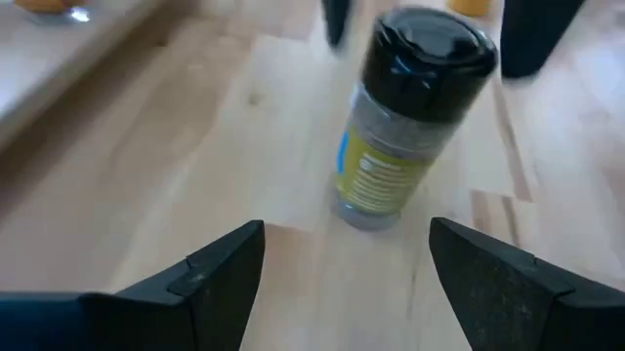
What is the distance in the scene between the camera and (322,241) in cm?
17.4

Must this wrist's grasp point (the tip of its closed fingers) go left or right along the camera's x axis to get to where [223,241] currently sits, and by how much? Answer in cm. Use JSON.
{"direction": "left", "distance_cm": 3.5}

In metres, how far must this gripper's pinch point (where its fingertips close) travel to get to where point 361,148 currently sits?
0.040

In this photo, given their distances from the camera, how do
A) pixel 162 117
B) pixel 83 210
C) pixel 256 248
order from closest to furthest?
pixel 256 248, pixel 83 210, pixel 162 117

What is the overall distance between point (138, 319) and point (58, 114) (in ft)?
0.723

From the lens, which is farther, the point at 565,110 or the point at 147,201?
the point at 565,110

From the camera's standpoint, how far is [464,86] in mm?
101

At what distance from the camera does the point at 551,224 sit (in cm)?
19.8

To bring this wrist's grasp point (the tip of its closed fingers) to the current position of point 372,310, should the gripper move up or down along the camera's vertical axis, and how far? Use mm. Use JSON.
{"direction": "down", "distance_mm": 46}

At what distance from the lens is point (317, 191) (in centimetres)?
19.2

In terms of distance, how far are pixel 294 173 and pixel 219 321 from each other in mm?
133

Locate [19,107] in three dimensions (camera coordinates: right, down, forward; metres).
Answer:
(-0.142, -0.034, 0.150)

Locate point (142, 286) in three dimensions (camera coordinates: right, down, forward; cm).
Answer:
(-3.4, 2.1, 6.2)

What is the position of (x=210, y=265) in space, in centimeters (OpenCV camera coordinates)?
(-2.3, 2.0, 7.1)

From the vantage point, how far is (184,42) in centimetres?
26.1

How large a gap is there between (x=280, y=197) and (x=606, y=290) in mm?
148

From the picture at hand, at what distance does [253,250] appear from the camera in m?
0.092

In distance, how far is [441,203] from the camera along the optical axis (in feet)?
0.650

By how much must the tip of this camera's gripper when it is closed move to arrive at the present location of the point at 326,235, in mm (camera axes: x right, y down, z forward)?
(-3, 12, 66)

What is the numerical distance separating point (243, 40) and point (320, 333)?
239 mm

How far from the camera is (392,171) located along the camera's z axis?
0.132 metres

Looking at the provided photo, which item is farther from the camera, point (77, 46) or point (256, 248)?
point (77, 46)

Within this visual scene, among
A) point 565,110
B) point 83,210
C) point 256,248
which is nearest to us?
point 256,248

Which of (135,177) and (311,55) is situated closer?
(135,177)

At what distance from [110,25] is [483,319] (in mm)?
241

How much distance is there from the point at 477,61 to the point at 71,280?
19.2cm

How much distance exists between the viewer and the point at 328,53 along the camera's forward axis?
0.906 ft
